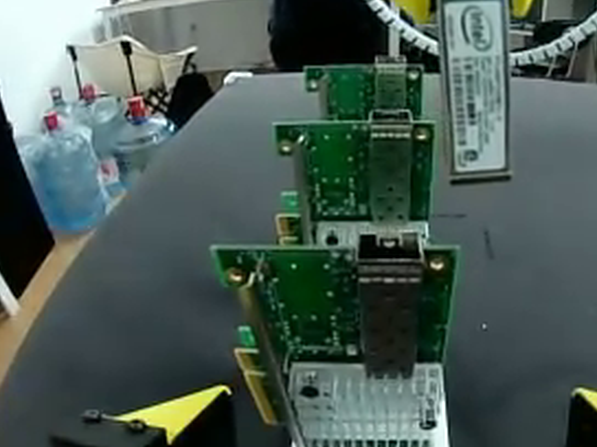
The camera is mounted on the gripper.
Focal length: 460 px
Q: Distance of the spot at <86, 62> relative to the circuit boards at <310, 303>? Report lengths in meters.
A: 2.291
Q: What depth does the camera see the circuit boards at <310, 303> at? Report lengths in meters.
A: 0.132
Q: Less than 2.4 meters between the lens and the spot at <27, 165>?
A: Yes.
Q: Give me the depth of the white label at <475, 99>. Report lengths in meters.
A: 0.091
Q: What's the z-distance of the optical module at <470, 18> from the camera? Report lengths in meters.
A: 0.083
